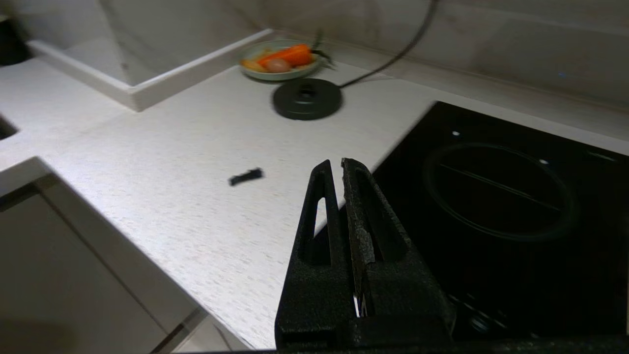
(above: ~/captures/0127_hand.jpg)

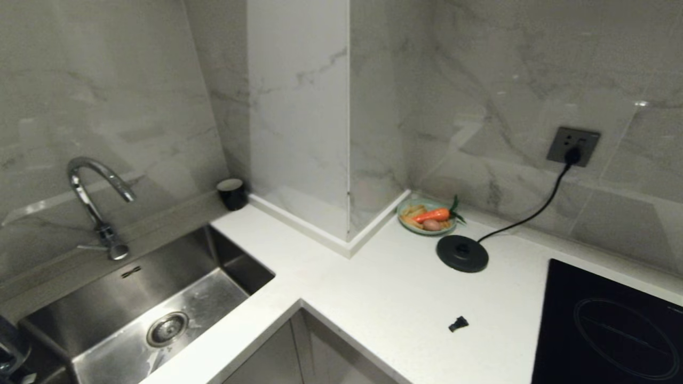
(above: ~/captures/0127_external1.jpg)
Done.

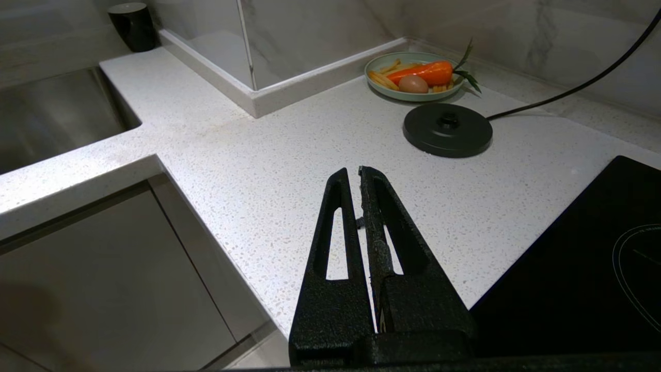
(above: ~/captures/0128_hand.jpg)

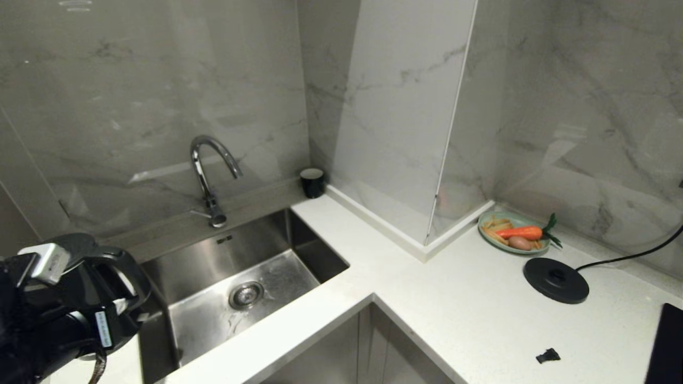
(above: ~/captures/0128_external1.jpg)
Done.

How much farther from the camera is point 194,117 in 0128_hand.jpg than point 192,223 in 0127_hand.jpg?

200mm.

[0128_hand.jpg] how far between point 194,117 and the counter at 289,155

223mm.

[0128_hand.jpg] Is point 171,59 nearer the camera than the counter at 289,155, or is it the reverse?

The counter at 289,155.

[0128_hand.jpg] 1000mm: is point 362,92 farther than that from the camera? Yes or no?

No.

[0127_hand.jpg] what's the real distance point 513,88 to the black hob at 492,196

274mm.

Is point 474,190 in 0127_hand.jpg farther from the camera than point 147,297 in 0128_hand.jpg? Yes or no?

No.

